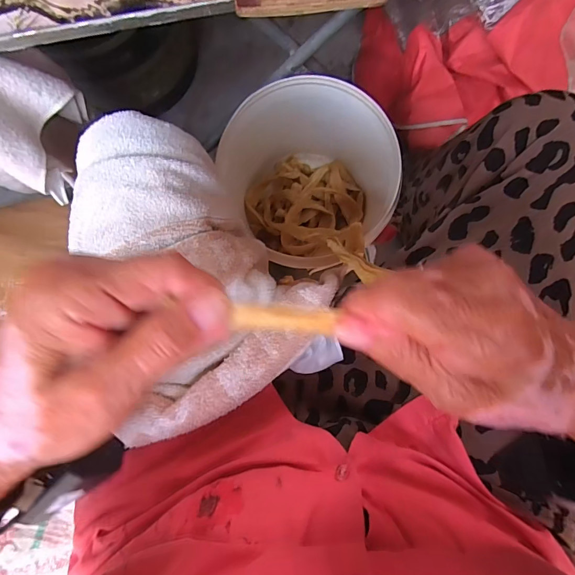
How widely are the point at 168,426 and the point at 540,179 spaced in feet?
1.09

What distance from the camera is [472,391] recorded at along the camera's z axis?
0.497 ft

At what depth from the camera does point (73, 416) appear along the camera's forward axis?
0.440ft

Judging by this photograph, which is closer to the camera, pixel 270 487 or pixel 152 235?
pixel 270 487

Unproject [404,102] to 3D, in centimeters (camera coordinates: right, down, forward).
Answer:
(20.1, -31.6, 66.4)

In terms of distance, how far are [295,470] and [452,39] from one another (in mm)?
752

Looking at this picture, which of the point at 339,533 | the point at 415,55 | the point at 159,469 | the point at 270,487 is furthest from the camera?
the point at 415,55

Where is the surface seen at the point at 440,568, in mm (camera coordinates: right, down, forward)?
(84, 154, 211)

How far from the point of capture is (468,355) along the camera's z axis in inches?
5.34

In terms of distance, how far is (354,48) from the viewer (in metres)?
0.81

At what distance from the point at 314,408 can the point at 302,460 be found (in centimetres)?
7.4

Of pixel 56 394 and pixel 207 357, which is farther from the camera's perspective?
pixel 207 357

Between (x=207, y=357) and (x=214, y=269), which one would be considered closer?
(x=207, y=357)

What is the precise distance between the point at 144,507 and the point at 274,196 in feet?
1.87

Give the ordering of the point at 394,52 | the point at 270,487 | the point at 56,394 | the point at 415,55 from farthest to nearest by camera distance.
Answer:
the point at 394,52
the point at 415,55
the point at 270,487
the point at 56,394

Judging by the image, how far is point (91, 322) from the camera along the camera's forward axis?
134 millimetres

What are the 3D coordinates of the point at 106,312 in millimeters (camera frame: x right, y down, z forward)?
(-63, 9, 136)

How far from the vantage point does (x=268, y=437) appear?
0.31m

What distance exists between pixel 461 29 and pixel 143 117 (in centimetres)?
60.8

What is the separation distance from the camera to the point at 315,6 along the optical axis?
303mm

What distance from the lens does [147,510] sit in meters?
0.29

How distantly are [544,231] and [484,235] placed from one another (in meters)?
0.04

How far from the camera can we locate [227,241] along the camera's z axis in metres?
0.36
